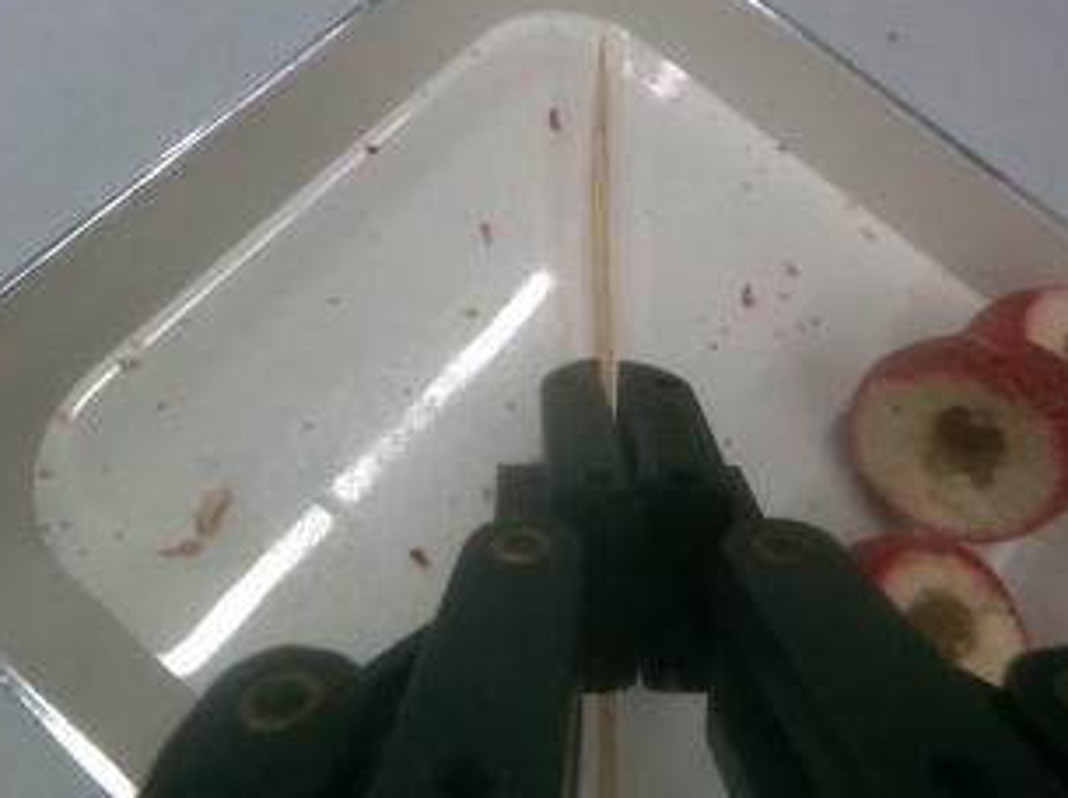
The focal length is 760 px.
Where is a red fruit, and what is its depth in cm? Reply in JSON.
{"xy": [975, 435], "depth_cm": 10.7}
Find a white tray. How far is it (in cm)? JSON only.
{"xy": [285, 334], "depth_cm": 11.9}
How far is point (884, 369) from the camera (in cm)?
11.1
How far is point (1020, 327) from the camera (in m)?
0.118
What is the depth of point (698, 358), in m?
0.127
